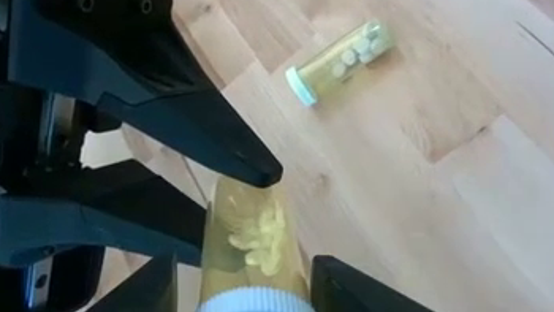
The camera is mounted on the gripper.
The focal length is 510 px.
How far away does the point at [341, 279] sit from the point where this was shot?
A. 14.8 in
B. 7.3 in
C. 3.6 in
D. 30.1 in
C. 3.6 in
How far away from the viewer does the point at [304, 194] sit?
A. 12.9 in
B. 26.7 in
A. 12.9 in
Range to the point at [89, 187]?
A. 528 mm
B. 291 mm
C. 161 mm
C. 161 mm
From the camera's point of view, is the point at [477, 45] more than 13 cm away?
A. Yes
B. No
A. Yes
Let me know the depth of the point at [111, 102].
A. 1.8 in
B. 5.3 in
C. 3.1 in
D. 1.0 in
B. 5.3 in
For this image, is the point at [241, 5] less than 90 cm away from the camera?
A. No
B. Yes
B. Yes
